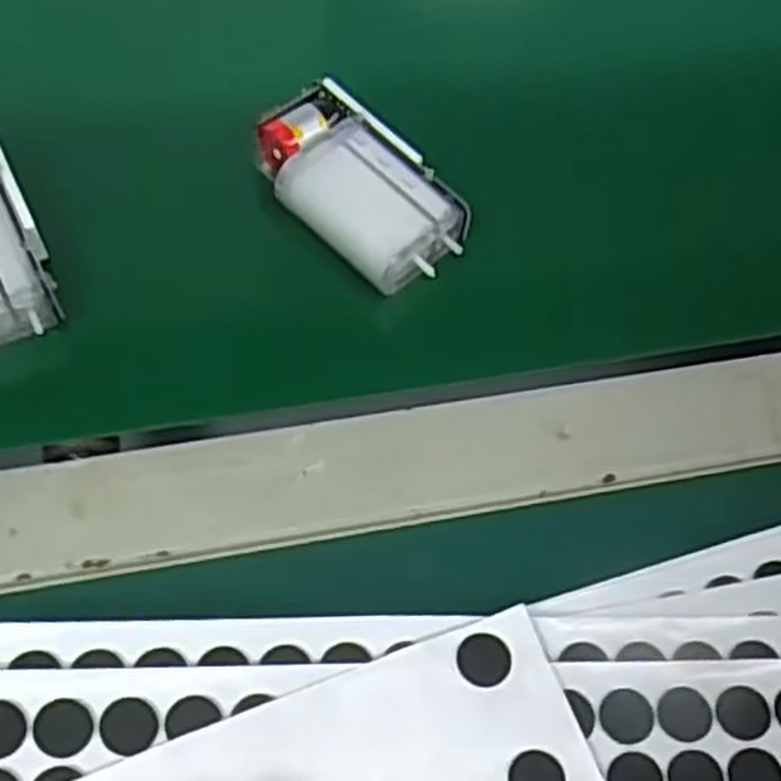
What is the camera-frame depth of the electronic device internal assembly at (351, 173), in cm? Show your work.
Edges: (260, 119), (436, 277)
Physical size parallel to the image plane ~ 8.4 cm
Size in pixels = sqrt((436 - 260)**2 + (277 - 119)**2) = 237 px
Focal length ~ 940 px
Distance = focal length * physical size / size in pixels = 940 * 8.4 / 237 = 33.3 cm
